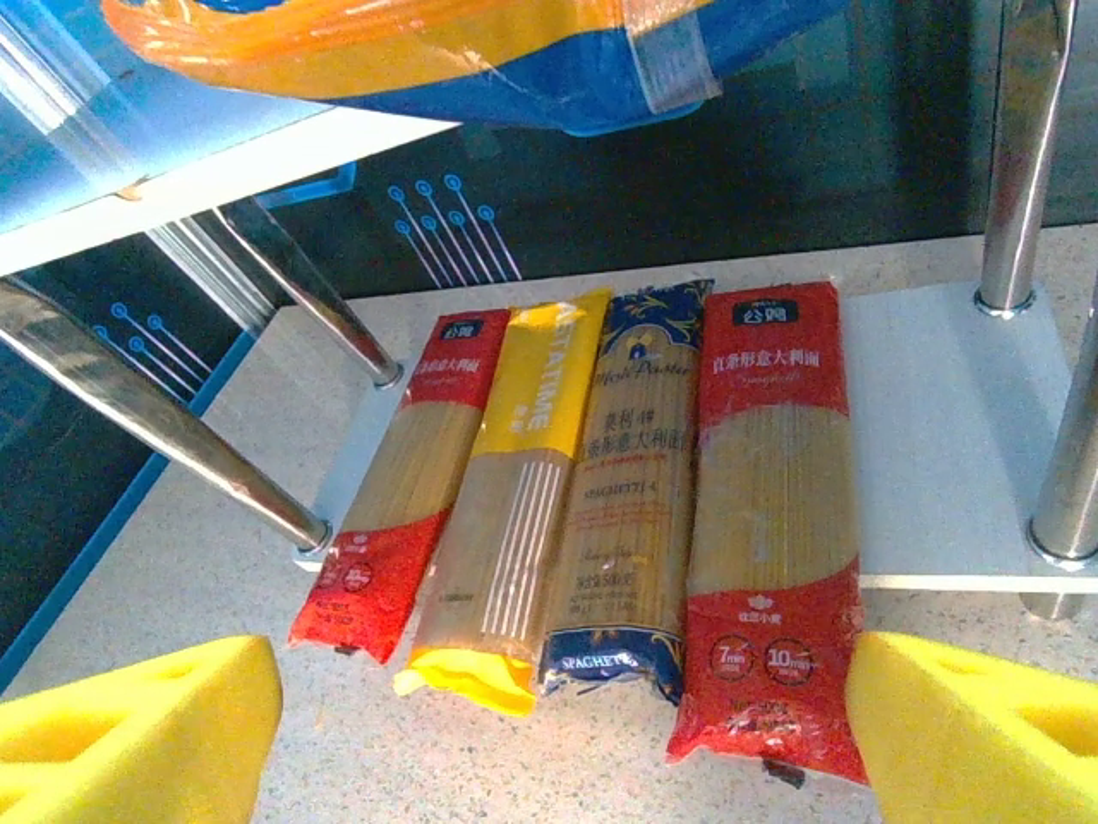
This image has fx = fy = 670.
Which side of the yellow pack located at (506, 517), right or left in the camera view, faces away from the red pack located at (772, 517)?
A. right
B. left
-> B. left
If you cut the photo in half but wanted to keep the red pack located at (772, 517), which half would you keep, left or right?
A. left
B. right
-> B. right
